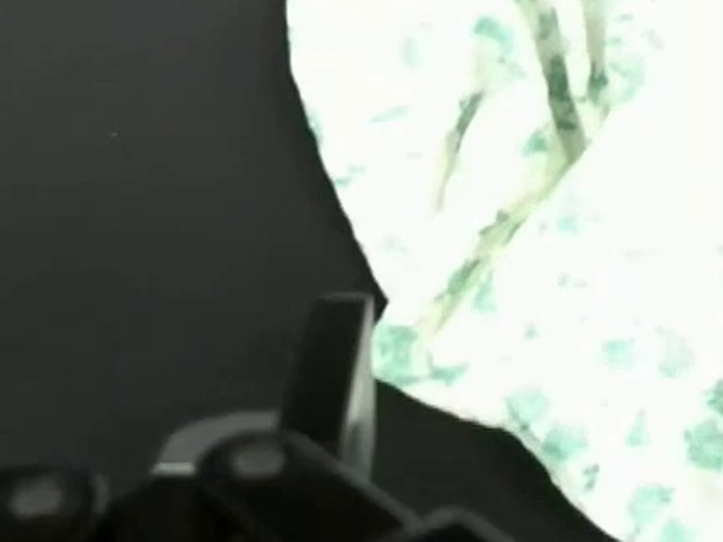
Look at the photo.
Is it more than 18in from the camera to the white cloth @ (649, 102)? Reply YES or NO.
NO
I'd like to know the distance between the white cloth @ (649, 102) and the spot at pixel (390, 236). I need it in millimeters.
Close to 72mm.
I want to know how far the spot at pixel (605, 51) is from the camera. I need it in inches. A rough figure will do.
The spot at pixel (605, 51) sits about 11in away.
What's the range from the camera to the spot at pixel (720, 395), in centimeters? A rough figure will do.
It's roughly 30cm from the lens.
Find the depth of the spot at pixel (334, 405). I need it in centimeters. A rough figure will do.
I'd estimate 13cm.
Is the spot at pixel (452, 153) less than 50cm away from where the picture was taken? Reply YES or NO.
YES
